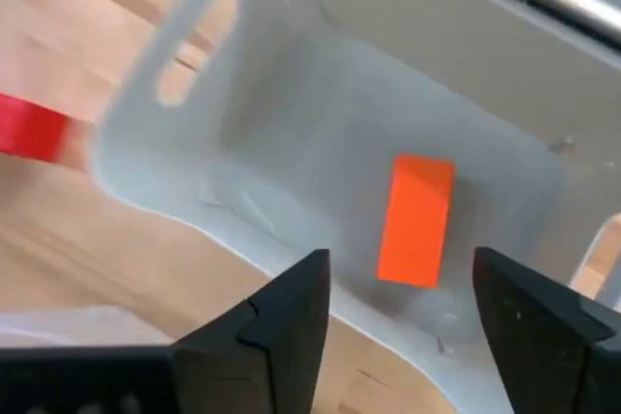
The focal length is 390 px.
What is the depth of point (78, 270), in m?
0.222
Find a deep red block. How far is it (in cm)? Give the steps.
Position in the image: (15, 134)
Edges: (8, 153), (24, 101)
Size in pixels = sqrt((24 - 8)^2 + (153 - 101)^2) = 54 px
Actual size ≈ 2.9 cm
Distance = focal length * actual size / size in pixels = 390 * 2.9 / 54 = 20.9 cm
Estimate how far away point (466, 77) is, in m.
0.206
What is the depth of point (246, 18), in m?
0.188
